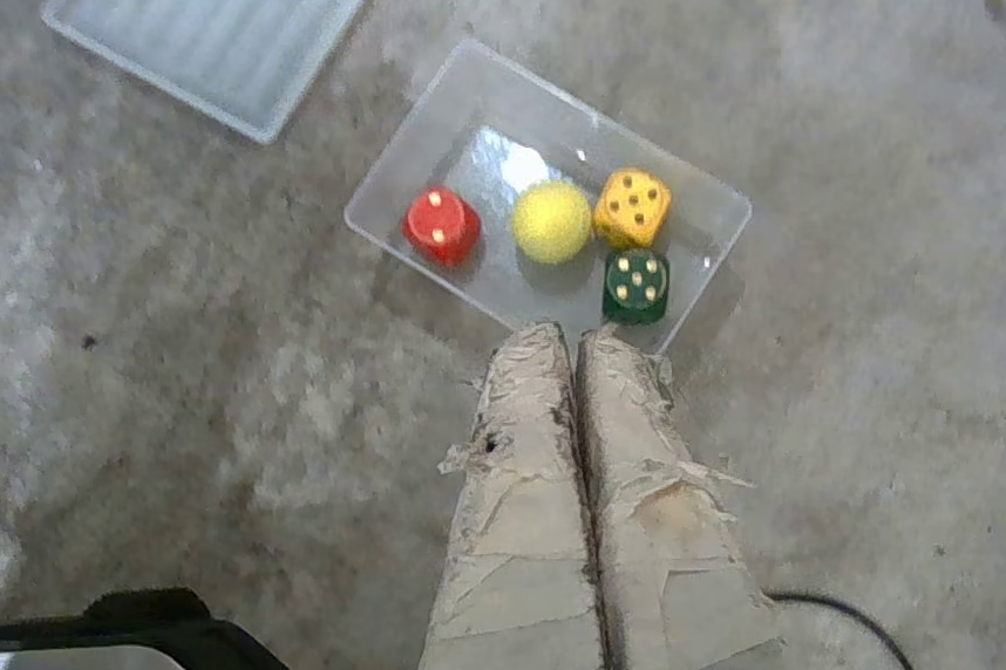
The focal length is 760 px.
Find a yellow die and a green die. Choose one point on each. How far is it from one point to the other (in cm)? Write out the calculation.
Yellow die: at (630, 211), depth: about 59.2 cm
Green die: at (636, 281), depth: about 58.3 cm
Offset in the image plane: about 5.7 cm
Depth offset = 59.2 - 58.3 = 0.9 cm
Straight-line distance = sqrt(offset in the image plane^2 + depth offset^2) = sqrt(5.7^2 + 0.9^2) = 5.8 cm
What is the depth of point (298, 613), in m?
0.632
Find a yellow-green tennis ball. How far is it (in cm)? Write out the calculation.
Position in the image: (552, 211)
Edges: (551, 180), (551, 264)
Span in the image = 264 - 180 = 84 px
Physical span: about 6.5 cm
Depth = focal length * physical span / span in the image = 760 * 6.5 / 84 = 58.8 cm
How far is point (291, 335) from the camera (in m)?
0.662
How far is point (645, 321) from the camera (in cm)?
60.8
